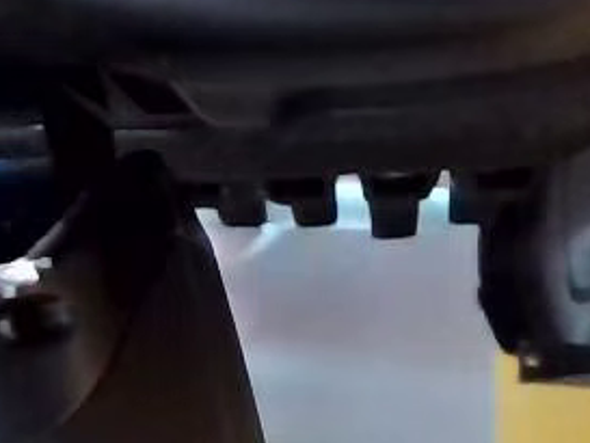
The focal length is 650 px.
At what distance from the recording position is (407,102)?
0.07 meters

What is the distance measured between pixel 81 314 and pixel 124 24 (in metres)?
0.03

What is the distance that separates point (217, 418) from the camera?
0.231 feet

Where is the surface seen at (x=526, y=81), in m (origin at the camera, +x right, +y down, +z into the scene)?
(0.024, -0.015, 0.070)

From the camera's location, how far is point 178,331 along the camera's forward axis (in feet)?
0.22

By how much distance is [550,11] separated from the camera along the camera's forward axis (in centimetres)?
5.8

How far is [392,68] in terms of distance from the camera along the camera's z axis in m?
0.06

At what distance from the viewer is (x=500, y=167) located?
90 millimetres

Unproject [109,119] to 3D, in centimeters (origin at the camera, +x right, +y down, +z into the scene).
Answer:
(-2.2, -1.2, 7.9)

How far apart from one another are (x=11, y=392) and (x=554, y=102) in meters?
0.06

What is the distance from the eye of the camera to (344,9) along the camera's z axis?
0.06 metres

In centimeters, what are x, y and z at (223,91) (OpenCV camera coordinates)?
(-0.7, -1.3, 6.7)

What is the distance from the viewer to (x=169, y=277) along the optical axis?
68mm

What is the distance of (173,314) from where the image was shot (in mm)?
66
